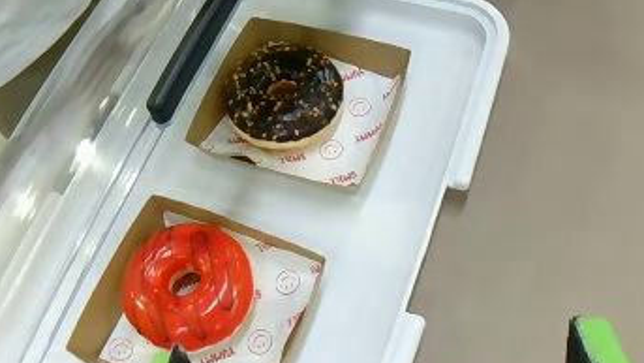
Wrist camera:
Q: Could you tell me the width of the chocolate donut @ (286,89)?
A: 91 mm
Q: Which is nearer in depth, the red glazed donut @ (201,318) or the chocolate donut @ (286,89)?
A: the red glazed donut
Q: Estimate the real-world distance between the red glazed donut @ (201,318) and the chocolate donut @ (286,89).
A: 190 mm
